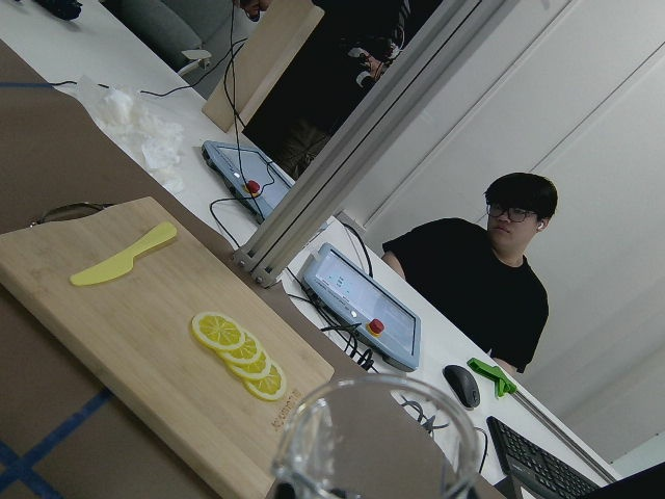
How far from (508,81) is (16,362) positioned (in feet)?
7.650

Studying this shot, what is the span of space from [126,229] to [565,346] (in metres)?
2.541

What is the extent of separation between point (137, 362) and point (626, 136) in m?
2.411

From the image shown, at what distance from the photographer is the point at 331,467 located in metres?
0.217

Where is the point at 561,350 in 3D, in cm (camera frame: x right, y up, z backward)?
(121.5, -54.9, -256.0)

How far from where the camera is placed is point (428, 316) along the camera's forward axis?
1.286 meters

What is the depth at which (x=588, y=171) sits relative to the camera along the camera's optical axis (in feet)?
7.473

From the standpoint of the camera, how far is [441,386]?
103.8 centimetres

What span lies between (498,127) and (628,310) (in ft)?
3.719

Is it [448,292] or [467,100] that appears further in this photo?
[467,100]

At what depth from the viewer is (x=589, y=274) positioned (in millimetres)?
2417

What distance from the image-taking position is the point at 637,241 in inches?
91.26

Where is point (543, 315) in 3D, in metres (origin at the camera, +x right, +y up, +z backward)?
(0.686, -0.221, -1.567)

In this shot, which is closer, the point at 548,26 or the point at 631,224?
the point at 548,26

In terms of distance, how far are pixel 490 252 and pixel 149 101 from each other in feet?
3.599

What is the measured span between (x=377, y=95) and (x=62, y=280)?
1.244 feet

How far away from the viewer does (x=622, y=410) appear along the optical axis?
2.098 m

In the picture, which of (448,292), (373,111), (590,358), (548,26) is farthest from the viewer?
(590,358)

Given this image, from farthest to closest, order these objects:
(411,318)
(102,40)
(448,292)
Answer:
(448,292) → (102,40) → (411,318)

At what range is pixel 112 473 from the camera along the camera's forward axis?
361 millimetres

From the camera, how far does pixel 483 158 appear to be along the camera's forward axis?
2383mm

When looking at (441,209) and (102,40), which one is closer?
(102,40)

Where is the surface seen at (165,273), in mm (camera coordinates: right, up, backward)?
(-187, -29, -534)
